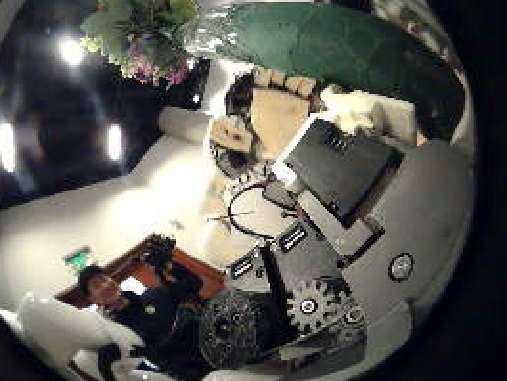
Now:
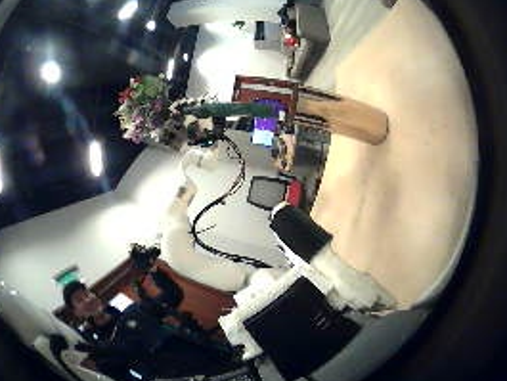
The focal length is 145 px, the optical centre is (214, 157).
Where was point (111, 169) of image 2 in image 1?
[127, 153]
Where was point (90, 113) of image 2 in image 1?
[110, 98]
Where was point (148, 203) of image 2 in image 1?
[163, 189]
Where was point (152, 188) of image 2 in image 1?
[168, 175]
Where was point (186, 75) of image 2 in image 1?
[206, 67]
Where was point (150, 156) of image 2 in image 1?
[166, 142]
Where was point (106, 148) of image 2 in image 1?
[123, 133]
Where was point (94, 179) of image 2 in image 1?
[110, 163]
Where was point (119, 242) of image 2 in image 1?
[134, 226]
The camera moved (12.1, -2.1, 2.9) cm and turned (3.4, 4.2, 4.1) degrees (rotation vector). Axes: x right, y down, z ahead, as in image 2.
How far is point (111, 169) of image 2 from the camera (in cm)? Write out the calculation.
Match in image 1: (127, 153)
Lens distortion: too large to triangulate
Estimated depth ≈ 269.3 cm
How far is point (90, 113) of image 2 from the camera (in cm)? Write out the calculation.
Match in image 1: (110, 98)
Lens distortion: too large to triangulate
Estimated depth ≈ 207.5 cm
